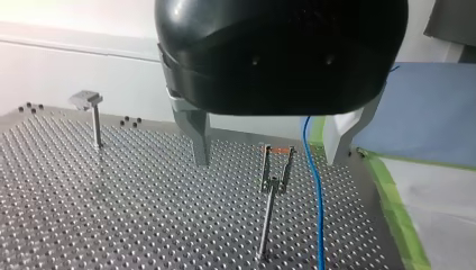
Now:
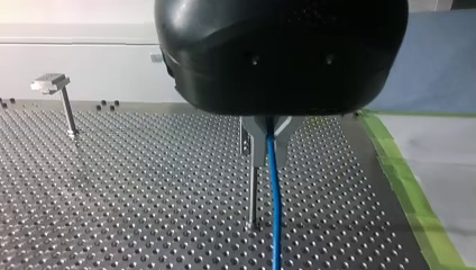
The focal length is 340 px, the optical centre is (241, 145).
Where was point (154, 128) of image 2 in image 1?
[173, 149]
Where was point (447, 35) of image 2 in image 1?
[454, 87]
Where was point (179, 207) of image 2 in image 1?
[194, 230]
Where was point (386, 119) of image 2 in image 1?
[390, 164]
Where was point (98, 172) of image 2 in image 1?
[121, 188]
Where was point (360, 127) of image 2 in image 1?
[366, 169]
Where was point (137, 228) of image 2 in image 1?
[156, 247]
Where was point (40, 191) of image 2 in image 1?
[68, 201]
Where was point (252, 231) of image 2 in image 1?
[261, 261]
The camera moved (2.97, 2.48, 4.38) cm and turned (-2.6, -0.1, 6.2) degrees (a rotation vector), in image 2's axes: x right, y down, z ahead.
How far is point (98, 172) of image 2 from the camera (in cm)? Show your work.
In image 1: (121, 188)
Lens distortion: small
With the camera's turn undone = (121, 188) rotated by (2.6, 0.1, -6.2) degrees = (127, 185)
Disparity in x = 127 - 98 = 29 px
Pixels from centre = 127 - 241 = -114 px
Depth = (focal length * move right - pixels from centre * move ahead) / disparity = (340 * 2.97 - (-114) * 4.38) / 29 = (1009.8 - (-499.32)) / 29 = 1509.12 / 29 = 52.0 cm
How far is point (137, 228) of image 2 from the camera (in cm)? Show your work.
In image 1: (156, 247)
Lens distortion: small
With the camera's turn undone = (156, 247) rotated by (2.6, 0.1, -6.2) degrees = (168, 239)
Disparity in x = 168 - 137 = 31 px
Pixels from centre = 168 - 241 = -73 px
Depth = (focal length * move right - pixels from centre * move ahead) / disparity = (340 * 2.97 - (-73) * 4.38) / 31 = (1009.8 - (-319.74)) / 31 = 1329.54 / 31 = 42.9 cm
